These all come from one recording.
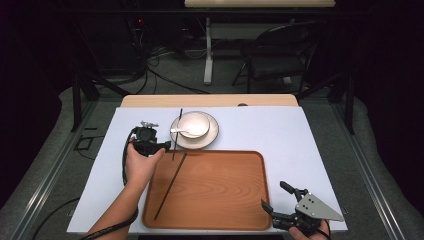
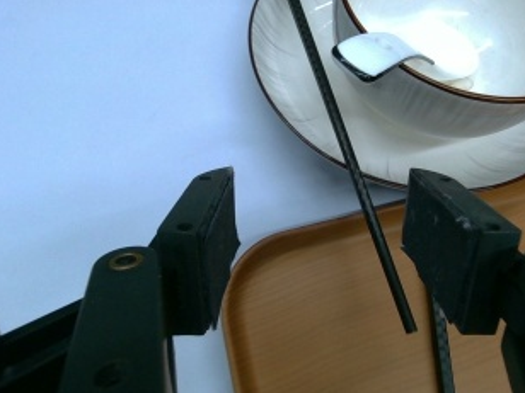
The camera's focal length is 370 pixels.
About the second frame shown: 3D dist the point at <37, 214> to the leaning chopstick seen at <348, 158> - 5.8 inches
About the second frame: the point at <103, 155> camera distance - 7.9 inches
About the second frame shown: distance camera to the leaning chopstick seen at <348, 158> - 6.1 inches
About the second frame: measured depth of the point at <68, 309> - 2.9 inches
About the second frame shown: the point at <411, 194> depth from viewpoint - 3.9 inches
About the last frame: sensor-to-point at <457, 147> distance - 7.5 inches
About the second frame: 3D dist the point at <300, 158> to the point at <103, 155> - 4.0 inches
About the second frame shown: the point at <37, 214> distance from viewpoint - 7.2 inches
